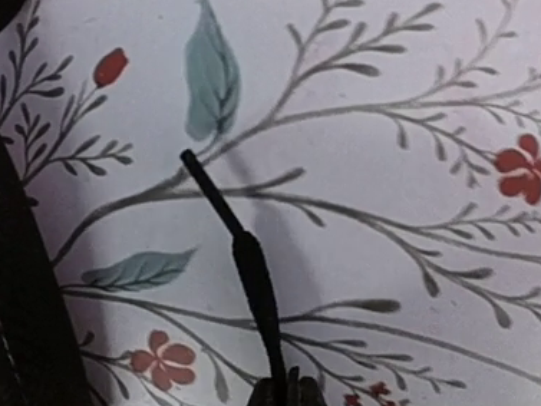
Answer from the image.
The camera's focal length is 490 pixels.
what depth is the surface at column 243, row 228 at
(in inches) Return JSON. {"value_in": 3.9}
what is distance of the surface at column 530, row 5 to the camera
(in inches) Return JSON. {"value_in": 3.3}
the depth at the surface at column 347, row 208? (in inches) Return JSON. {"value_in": 3.7}
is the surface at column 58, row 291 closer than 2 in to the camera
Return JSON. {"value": false}
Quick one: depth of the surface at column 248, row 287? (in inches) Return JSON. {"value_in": 4.0}
